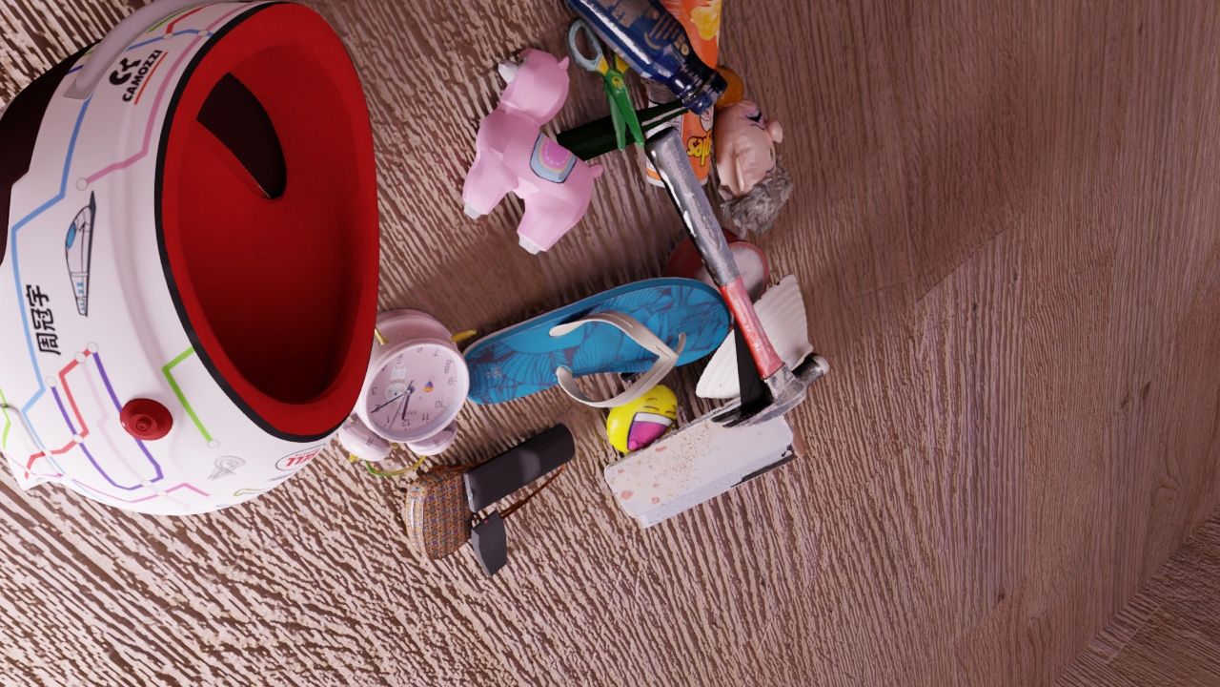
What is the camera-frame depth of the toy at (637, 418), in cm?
100.5
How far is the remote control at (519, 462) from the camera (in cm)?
91.8
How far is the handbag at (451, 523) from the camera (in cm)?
92.9
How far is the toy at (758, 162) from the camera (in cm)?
89.4
